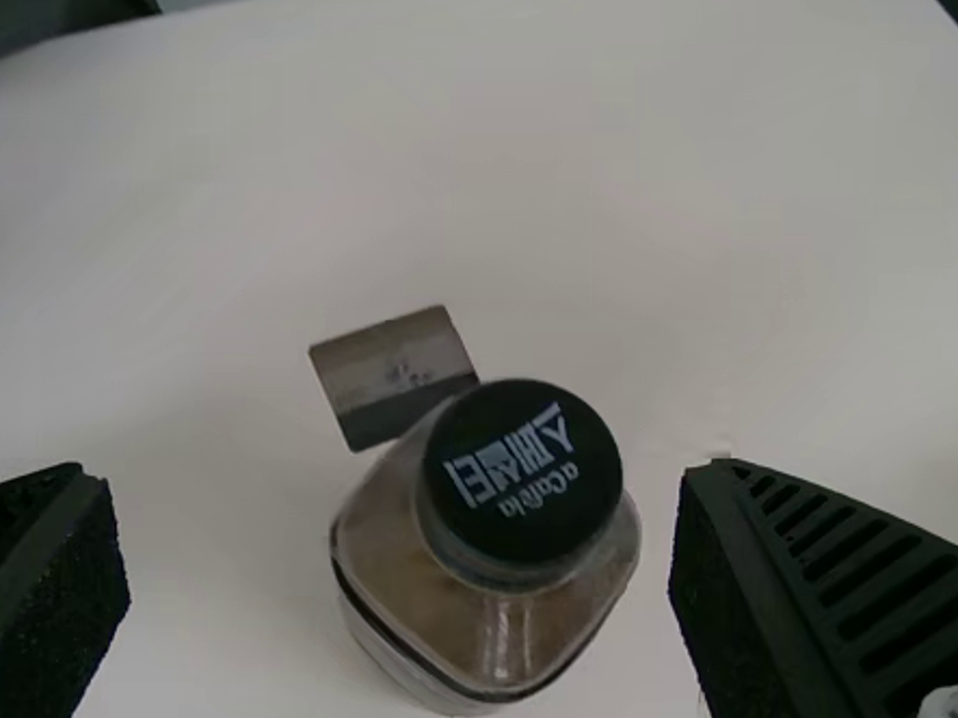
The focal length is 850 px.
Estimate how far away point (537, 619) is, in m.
0.172
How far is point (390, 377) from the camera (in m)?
0.349
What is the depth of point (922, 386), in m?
0.374
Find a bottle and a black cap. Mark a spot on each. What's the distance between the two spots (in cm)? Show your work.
Bottle: at (485, 543), depth ≈ 15.3 cm
Black cap: at (524, 466), depth ≈ 16.1 cm
Gap in the image plane ≈ 1.6 cm
Depth gap = 16.1 - 15.3 = 0.8 cm
Total distance = sqrt(gap in the image plane^2 + depth gap^2) = sqrt(1.6^2 + 0.8^2) = 1.8 cm
